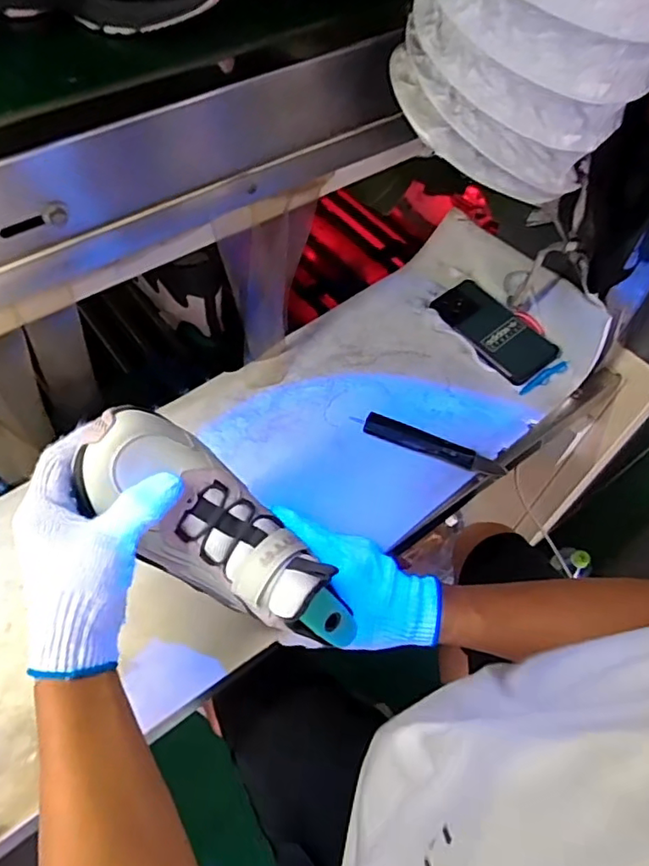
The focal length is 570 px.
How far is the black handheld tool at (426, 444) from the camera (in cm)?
66.7
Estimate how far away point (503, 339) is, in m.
0.750
